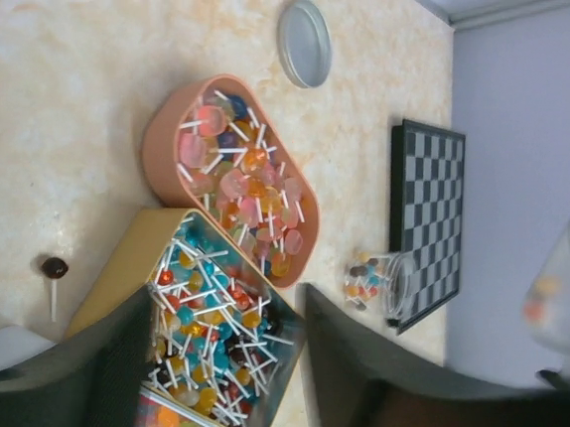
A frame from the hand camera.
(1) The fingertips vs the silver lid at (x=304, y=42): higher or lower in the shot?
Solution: Lower.
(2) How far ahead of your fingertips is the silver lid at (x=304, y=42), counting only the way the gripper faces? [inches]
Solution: 14.2
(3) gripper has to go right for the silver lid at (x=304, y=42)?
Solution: Yes.
